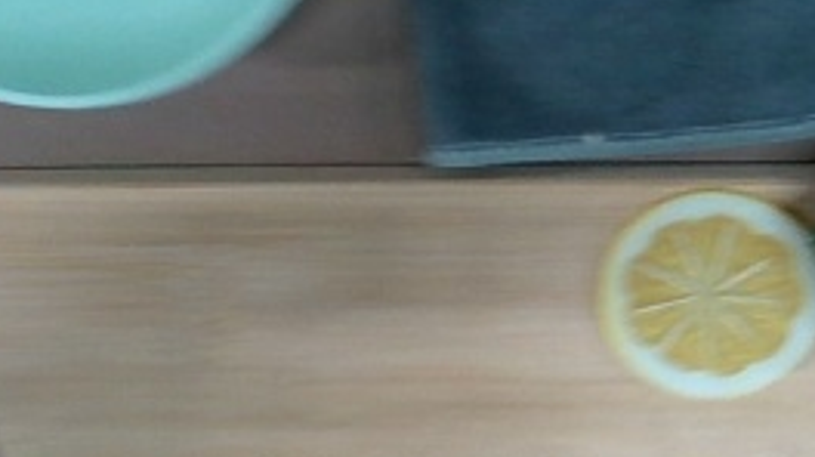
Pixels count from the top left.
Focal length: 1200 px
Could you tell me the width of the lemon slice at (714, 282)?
Probably around 5.8 centimeters.
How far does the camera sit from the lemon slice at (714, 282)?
Approximately 31.1 centimeters.
